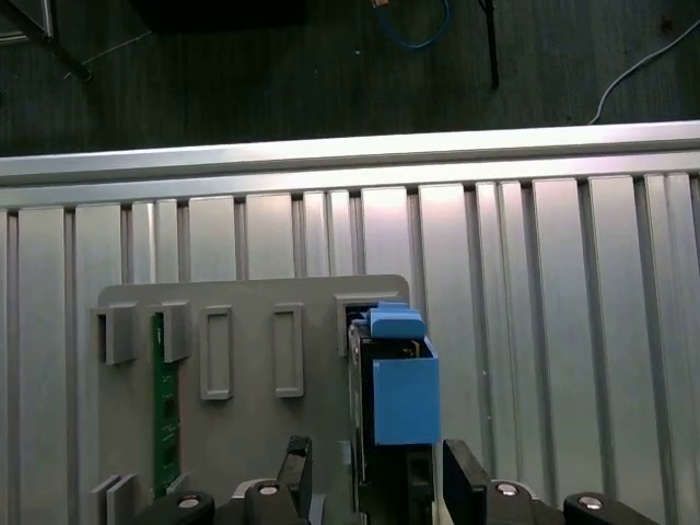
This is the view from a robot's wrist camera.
The camera sees the disk at column 404, row 397 at a depth of 5.2 inches.
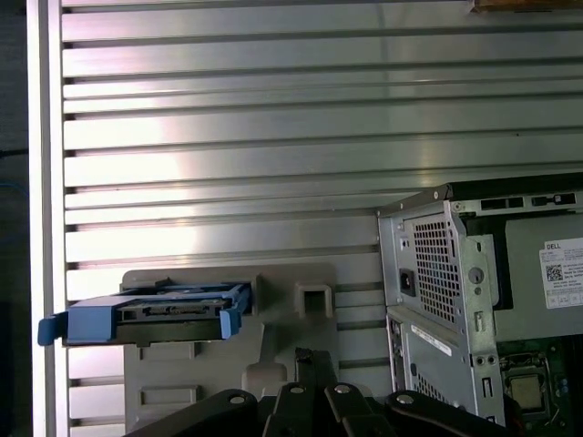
The camera sees the spot at column 528, row 363 at a depth of 14.1 inches.
